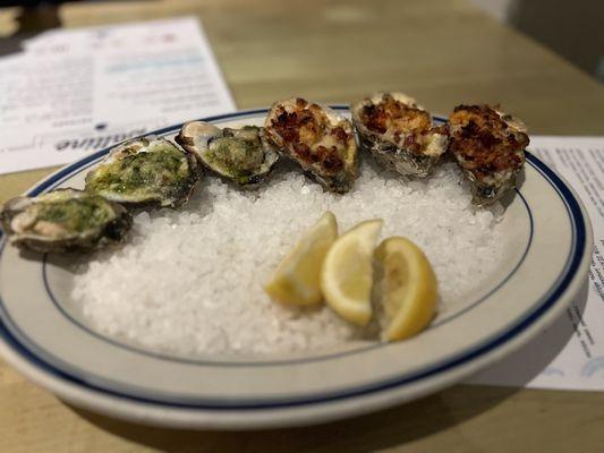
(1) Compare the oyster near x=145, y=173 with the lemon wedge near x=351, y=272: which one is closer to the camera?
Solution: lemon wedge
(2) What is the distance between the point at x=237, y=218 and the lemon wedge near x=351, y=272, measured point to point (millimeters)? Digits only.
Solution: 116
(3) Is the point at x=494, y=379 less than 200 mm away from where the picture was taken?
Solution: Nope
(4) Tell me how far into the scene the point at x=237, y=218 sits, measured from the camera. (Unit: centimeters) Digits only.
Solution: 55.6
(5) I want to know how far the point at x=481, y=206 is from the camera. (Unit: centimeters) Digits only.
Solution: 55.5
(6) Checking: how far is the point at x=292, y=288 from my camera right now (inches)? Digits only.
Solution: 18.5
